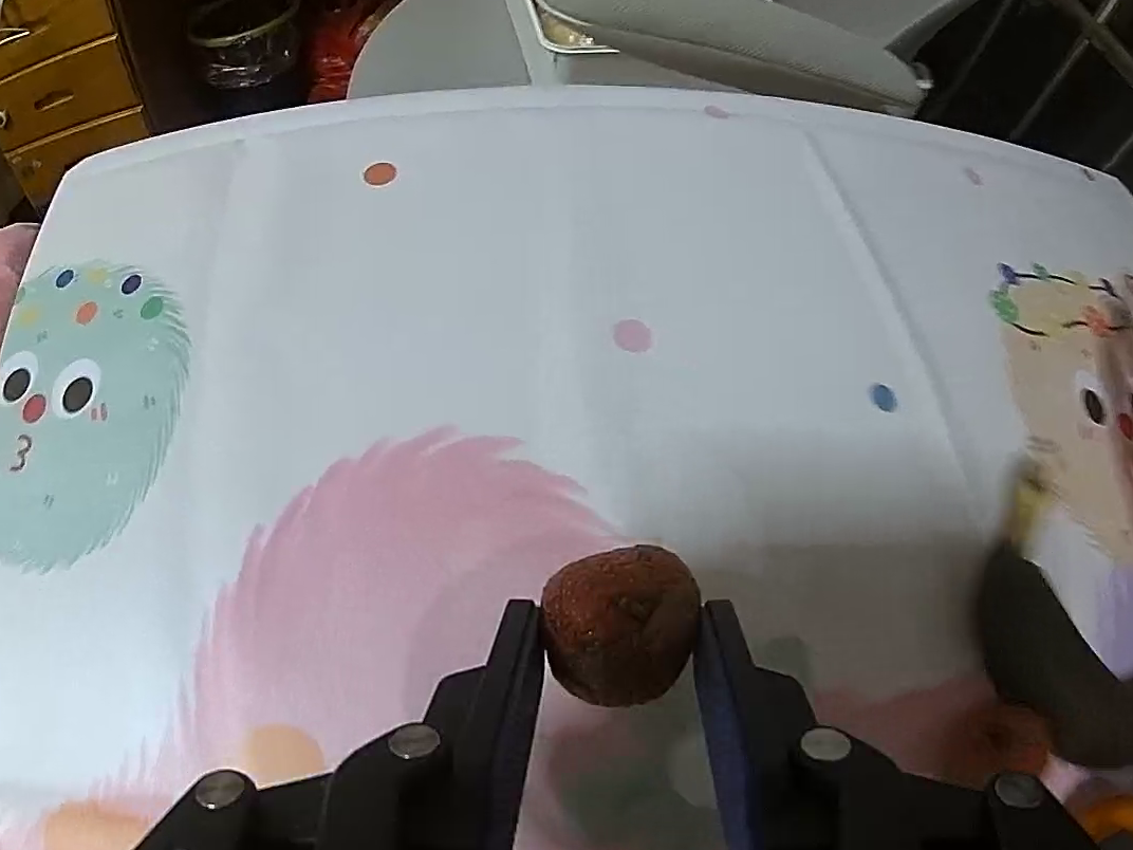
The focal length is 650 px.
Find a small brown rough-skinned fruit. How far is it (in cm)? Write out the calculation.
Position in the image: (620, 624)
Opposite edges: (603, 552), (644, 704)
Size in pixels = sqrt((644 - 603)^2 + (704 - 552)^2) = 157 px
Actual size ≈ 2.9 cm
Depth = focal length * actual size / size in pixels = 650 * 2.9 / 157 = 12.0 cm
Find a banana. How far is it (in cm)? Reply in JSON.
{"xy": [1066, 672], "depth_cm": 15.8}
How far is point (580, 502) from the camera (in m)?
0.179
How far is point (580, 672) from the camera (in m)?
0.111
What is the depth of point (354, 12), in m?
0.957
